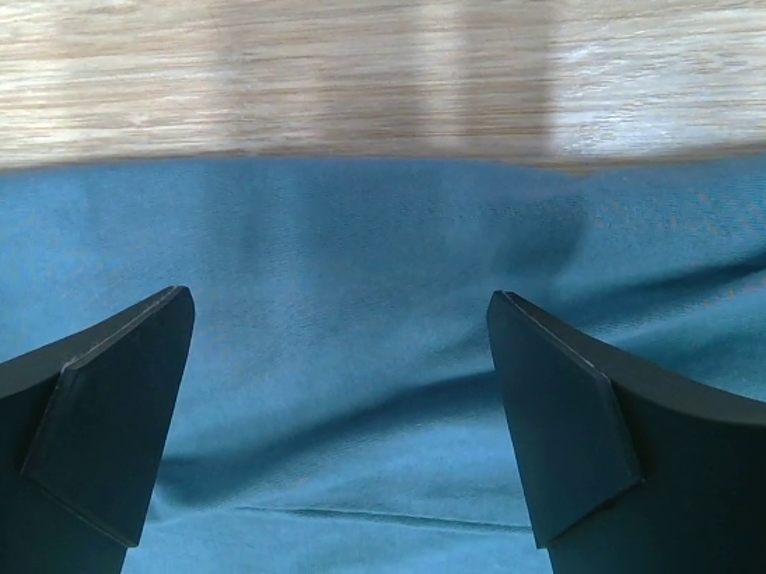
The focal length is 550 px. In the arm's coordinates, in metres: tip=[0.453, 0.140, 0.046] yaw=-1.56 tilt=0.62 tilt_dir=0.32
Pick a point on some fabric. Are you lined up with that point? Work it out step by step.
Fabric: pixel (339, 441)
Going straight down, the gripper lands at: (357, 269)
Gap right in the image ~ -0.006 m
Gap up in the image ~ -0.066 m
Image right, in the arm's axes = (cos(yaw), sin(yaw)) = (cos(-1.56), sin(-1.56)) = (0.011, -1.000)
Image up, in the arm's axes = (-sin(yaw), cos(yaw)) = (1.000, 0.011)
Move = gap right * image right + gap up * image up = -0.006 * (0.011, -1.000) + (-0.066) * (1.000, 0.011) = (-0.066, 0.005) m
Target = tip + move = (0.453, 0.140) + (-0.066, 0.005) = (0.387, 0.145) m
Length of the move = sqrt((-0.066)**2 + 0.005**2) = 0.066 m
Lined up (within 0.02 m)? 0.066 >= 0.02, so no
